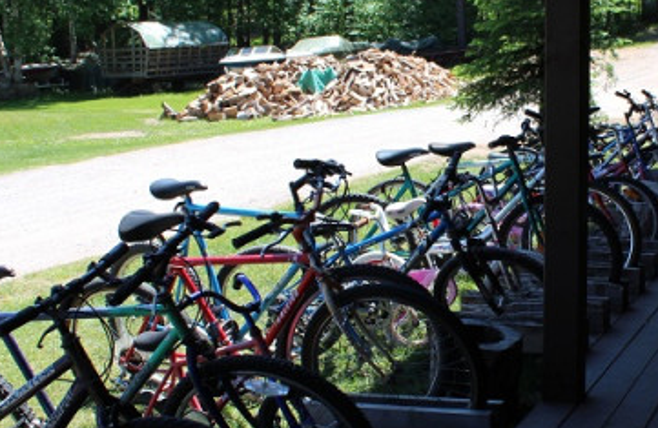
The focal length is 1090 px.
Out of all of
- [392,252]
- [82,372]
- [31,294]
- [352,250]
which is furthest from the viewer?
[31,294]

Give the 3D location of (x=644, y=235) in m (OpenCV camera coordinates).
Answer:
(2.01, 0.14, 6.77)

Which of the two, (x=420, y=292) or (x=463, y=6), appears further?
(x=463, y=6)

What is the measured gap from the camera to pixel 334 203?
224 inches

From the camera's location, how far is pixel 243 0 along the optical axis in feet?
113

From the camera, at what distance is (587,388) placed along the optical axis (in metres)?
4.18

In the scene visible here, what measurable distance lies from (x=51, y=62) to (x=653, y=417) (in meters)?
28.2

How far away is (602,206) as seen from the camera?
5.91m

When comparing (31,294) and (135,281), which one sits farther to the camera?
(31,294)

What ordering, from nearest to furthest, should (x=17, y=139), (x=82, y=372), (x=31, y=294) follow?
(x=82, y=372)
(x=31, y=294)
(x=17, y=139)

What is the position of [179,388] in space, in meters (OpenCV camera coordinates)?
(-0.39, 0.46, 2.96)

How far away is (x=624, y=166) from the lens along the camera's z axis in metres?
7.02

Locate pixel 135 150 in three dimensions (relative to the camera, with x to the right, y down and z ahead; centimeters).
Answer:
(-265, -89, 1571)

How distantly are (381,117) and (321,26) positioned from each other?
14.2 meters

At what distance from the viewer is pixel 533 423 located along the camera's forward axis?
3.84 meters

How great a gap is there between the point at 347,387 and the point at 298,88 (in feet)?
57.9

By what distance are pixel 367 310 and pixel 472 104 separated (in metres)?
8.35

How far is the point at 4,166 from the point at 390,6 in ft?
68.8

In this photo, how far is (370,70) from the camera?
73.2ft

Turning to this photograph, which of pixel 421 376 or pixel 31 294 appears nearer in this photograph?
pixel 421 376

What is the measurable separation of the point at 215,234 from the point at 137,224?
1.08ft

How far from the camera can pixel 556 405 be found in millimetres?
4005

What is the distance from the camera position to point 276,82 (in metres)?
21.4
